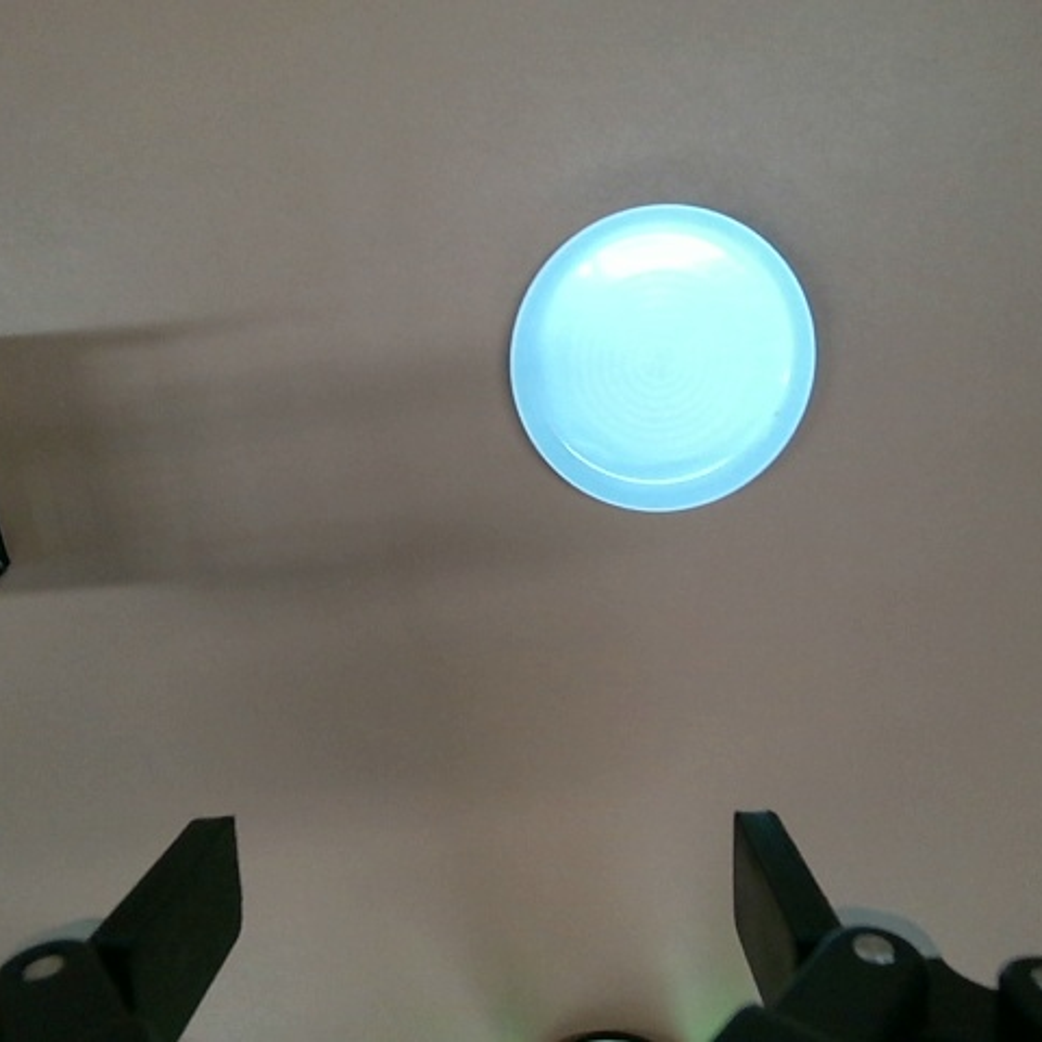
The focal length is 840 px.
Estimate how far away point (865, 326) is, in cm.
52.1
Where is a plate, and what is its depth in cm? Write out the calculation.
Position in the image: (663, 335)
Edges: (663, 205), (663, 511)
Apparent size = 511 - 205 = 306 px
Actual size ≈ 18.7 cm
Distance from the camera = focal length × actual size / apparent size = 840 × 18.7 / 306 = 51.3 cm
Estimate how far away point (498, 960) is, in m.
0.667
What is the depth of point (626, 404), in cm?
53.6
